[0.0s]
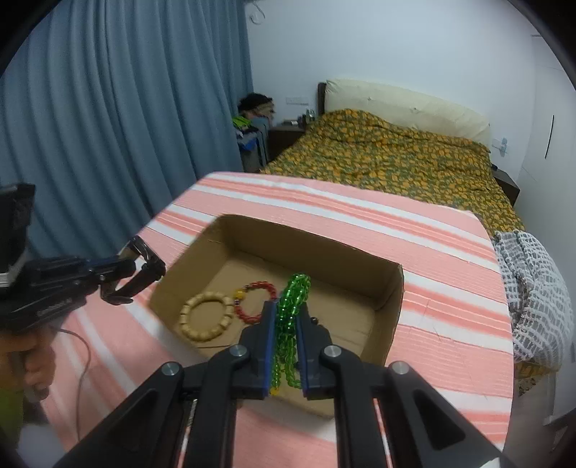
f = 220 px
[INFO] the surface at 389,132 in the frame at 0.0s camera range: 1.52 m
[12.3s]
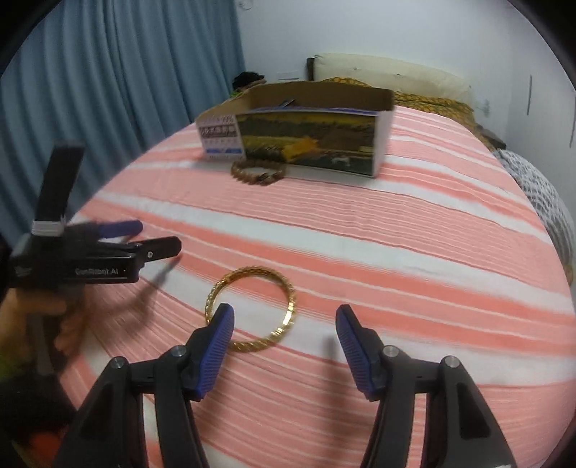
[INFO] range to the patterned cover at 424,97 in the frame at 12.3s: 1.41 m
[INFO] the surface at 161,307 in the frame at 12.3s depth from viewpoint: 0.16 m
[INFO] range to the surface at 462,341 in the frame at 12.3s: 0.11 m
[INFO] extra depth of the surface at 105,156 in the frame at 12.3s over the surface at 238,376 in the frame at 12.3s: 0.81 m
